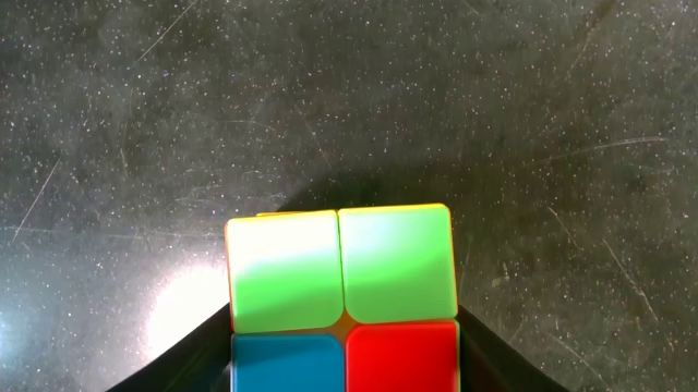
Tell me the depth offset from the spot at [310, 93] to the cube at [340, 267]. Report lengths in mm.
-51 millimetres.
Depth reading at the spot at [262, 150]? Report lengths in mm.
131 millimetres.
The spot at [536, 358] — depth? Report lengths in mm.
127 millimetres.
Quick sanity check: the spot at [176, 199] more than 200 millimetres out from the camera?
No.
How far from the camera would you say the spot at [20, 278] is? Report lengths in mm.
128 millimetres.
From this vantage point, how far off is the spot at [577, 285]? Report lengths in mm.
129 millimetres.
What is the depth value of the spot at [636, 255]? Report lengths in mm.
129 millimetres.
